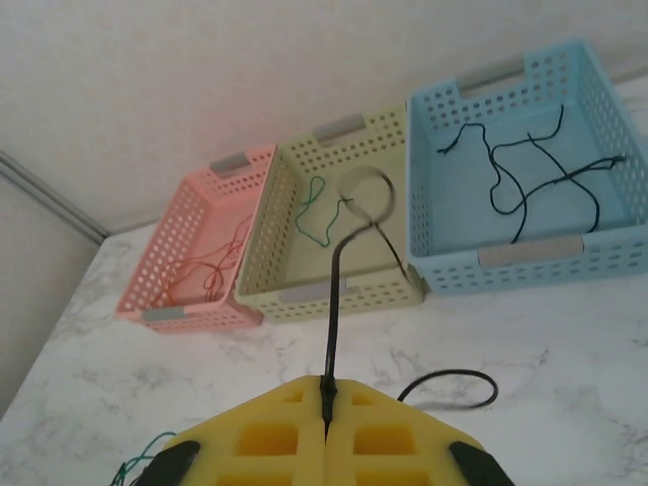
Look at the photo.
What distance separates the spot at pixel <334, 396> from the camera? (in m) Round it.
The depth is 0.08 m.

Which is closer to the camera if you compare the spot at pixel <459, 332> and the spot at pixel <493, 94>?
That would be the spot at pixel <459, 332>.

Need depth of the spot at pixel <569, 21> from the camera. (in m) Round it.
0.48 m, roughly.

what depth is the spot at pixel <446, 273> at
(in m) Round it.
Close to 0.39 m.

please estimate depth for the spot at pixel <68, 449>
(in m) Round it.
The depth is 0.56 m.

